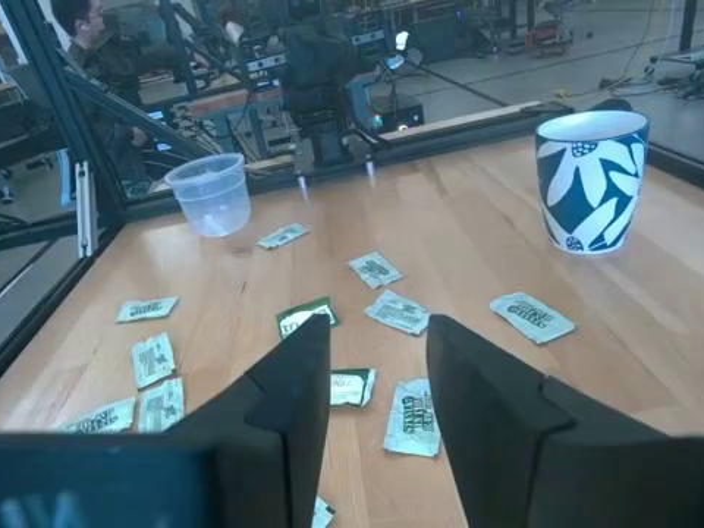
From this vantage point, how far off is the spot at (377, 292)?
Answer:
43.8 cm
I want to know how far the spot at (377, 292) is from the spot at (687, 30).
Answer:
466.5 cm
In this picture, how far from the camera is the spot at (389, 169)?
Answer:
72.8 cm
What's the z-distance of the spot at (657, 339) from the camera?
Answer:
32.5 cm
